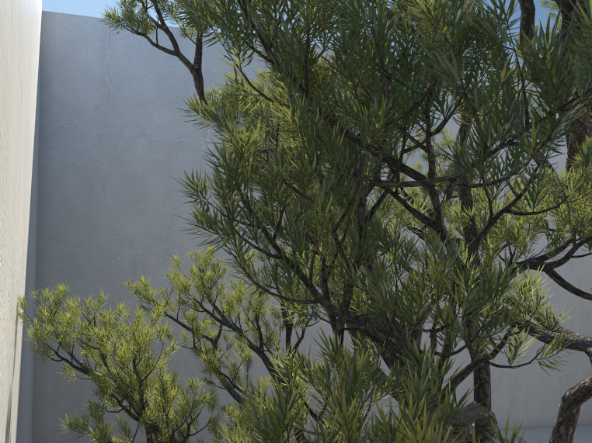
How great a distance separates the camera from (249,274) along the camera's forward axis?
674mm

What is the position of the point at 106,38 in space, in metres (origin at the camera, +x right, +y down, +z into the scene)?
(-1.20, -1.16, 4.39)

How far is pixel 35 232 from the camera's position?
371cm

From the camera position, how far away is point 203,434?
14.4 feet

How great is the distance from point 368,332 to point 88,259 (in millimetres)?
3815

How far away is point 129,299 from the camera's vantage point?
4.30 m

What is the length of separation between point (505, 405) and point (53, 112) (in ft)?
12.6

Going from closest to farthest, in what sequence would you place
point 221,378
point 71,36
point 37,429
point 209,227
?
1. point 209,227
2. point 221,378
3. point 37,429
4. point 71,36

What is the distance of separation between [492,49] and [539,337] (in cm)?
191

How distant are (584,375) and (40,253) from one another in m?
4.19

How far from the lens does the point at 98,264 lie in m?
4.26

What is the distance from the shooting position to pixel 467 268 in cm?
72

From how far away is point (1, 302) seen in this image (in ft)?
3.50

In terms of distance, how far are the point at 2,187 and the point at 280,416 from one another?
2.46 ft

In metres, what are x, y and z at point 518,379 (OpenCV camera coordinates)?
(1.69, 1.21, 5.26)

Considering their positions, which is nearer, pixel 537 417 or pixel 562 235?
pixel 562 235

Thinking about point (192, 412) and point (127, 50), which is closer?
point (192, 412)

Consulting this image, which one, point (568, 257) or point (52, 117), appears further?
point (52, 117)

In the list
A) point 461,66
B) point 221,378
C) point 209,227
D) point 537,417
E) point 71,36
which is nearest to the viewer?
point 461,66

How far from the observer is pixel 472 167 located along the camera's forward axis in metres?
0.55

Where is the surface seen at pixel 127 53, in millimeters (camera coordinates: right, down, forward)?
(-1085, -1074, 4428)

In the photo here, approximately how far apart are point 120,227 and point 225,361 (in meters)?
1.12

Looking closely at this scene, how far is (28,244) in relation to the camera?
8.02ft
